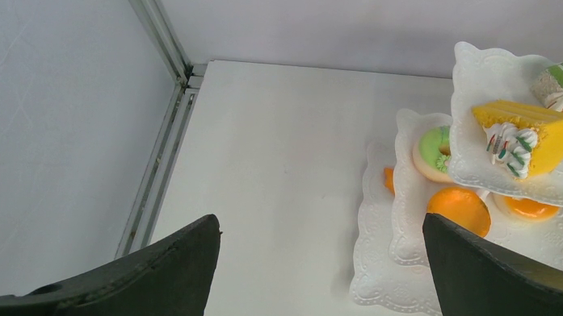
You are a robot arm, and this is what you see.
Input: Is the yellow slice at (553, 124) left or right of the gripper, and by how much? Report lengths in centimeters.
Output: Right 15.0 cm
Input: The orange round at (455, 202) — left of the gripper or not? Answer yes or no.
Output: No
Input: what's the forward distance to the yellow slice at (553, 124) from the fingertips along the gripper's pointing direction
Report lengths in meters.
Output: 0.088 m
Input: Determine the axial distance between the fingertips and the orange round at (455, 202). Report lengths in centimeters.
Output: 12.4 cm
